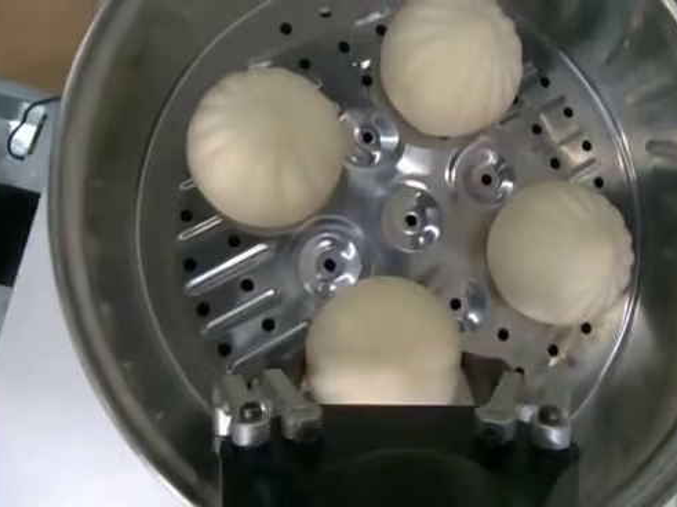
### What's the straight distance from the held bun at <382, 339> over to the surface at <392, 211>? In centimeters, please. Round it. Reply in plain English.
The straight-line distance between the held bun at <382, 339> and the surface at <392, 211> is 7 centimeters.

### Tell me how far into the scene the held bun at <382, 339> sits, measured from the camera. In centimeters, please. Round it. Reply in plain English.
In camera coordinates, the held bun at <382, 339> has a depth of 22 centimeters.

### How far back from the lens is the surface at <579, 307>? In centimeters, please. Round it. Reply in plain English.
By my estimate, the surface at <579, 307> is 21 centimeters from the camera.

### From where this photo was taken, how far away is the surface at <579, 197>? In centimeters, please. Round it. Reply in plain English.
The surface at <579, 197> appears at a camera distance of 21 centimeters.

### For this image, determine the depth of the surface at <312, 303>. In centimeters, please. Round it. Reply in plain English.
The depth at the surface at <312, 303> is 23 centimeters.

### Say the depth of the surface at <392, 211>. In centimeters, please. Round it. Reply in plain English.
The distance between the camera and the surface at <392, 211> comes out to 24 centimeters.

